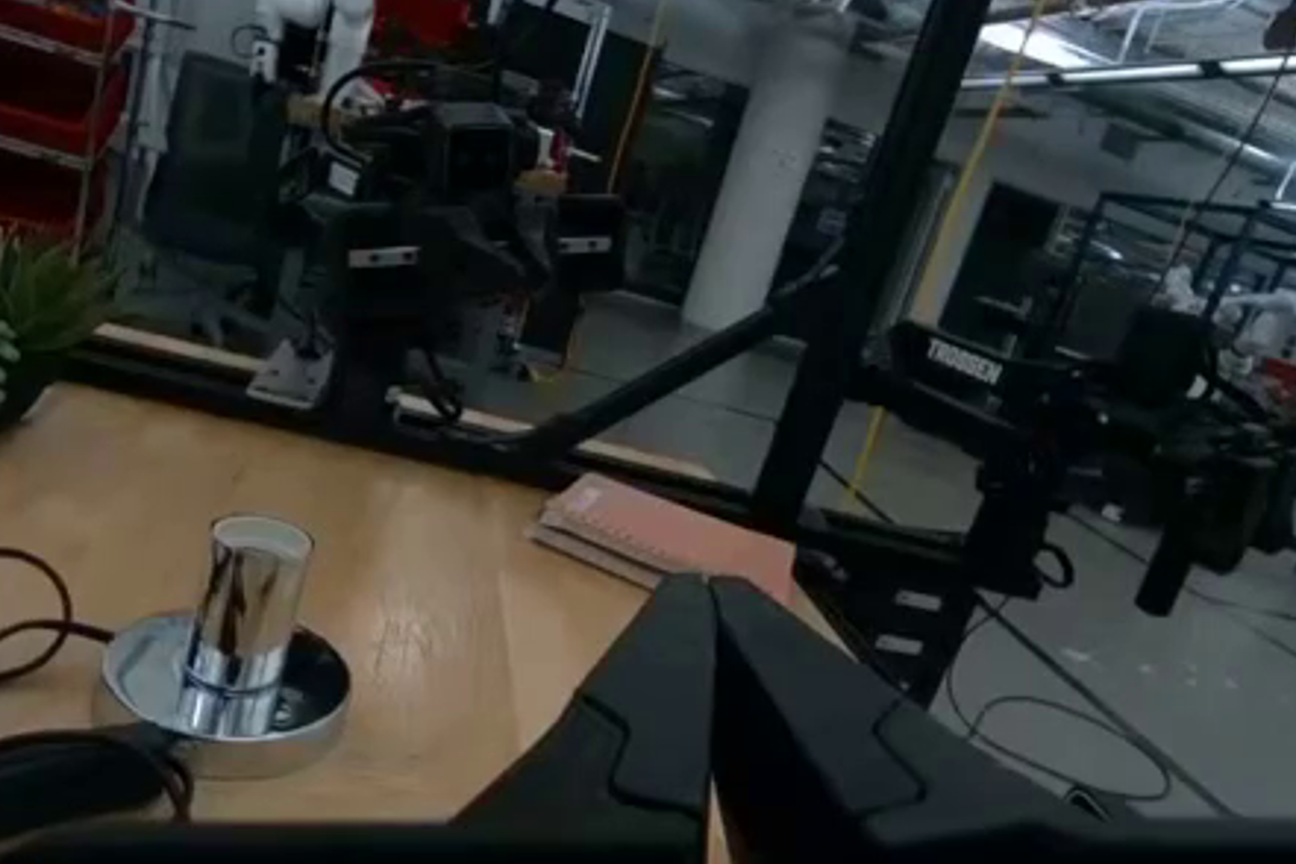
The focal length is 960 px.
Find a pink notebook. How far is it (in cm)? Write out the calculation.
Pixel: (618, 527)
Edges: (548, 504), (792, 590)
Size in the image = √((792 − 548)² + (590 − 504)²) = 259 px
Real size ≈ 18.0 cm
Depth = focal length × real size ÷ size in the image = 960 × 18.0 ÷ 259 = 66.7 cm
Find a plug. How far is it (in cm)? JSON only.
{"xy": [36, 789], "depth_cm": 29.8}
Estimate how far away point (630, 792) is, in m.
0.06
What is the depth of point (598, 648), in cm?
53.9
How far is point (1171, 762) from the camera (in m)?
2.68
